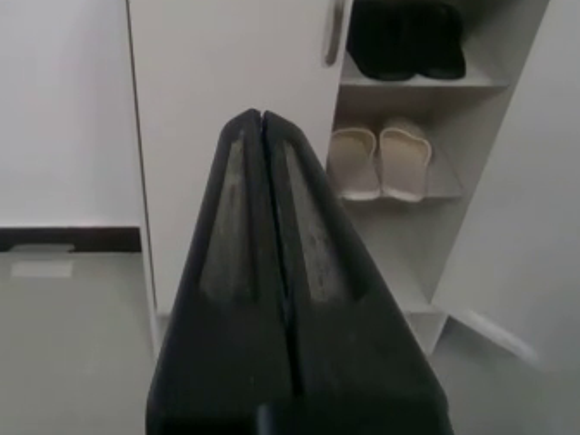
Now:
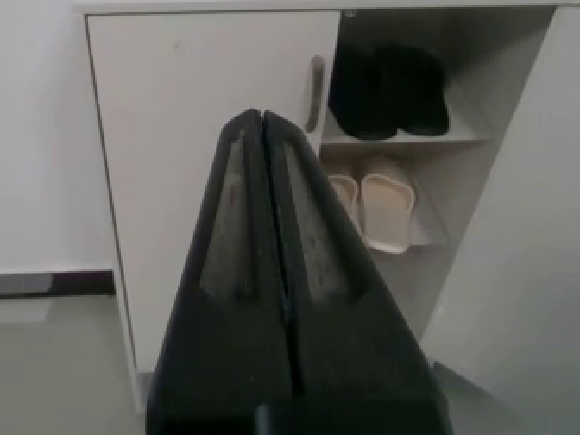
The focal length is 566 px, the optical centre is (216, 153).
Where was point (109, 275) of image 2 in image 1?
[136, 231]
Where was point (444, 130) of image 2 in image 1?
[461, 75]
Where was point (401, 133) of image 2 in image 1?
[418, 77]
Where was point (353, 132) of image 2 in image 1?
[371, 73]
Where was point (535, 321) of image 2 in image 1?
[549, 269]
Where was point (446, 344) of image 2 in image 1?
[457, 295]
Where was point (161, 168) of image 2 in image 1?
[188, 99]
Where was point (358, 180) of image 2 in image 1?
[376, 133]
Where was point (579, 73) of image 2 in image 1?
out of view
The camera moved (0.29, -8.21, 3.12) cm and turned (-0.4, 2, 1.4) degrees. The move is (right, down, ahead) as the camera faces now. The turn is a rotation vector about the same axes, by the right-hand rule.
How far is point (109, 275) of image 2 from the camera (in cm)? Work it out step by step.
In image 1: (136, 231)
Lens distortion: small
With the camera's turn undone = (136, 231) rotated by (0.4, -2, -1.4) degrees = (118, 230)
Parallax in y = 230 − 275 = -45 px
Pixels from centre = 230 − 153 = 77 px
Depth = (focal length × move down − pixels from centre × move ahead) ÷ parallax = (566 × (-8.21) − 77 × 3.12) ÷ (-45) = (-4646.86 − 240.24) ÷ (-45) = -4887.1 ÷ (-45) = 108.6 cm
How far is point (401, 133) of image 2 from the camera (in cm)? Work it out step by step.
In image 1: (418, 77)
Lens distortion: small
With the camera's turn undone = (418, 77) rotated by (0.4, -2, -1.4) degrees = (394, 69)
Parallax in y = 69 − 133 = -64 px
Pixels from centre = 69 − 153 = -84 px
Depth = (focal length × move down − pixels from centre × move ahead) ÷ parallax = (566 × (-8.21) − (-84) × 3.12) ÷ (-64) = (-4646.86 − (-262.08)) ÷ (-64) = -4384.78 ÷ (-64) = 68.5 cm
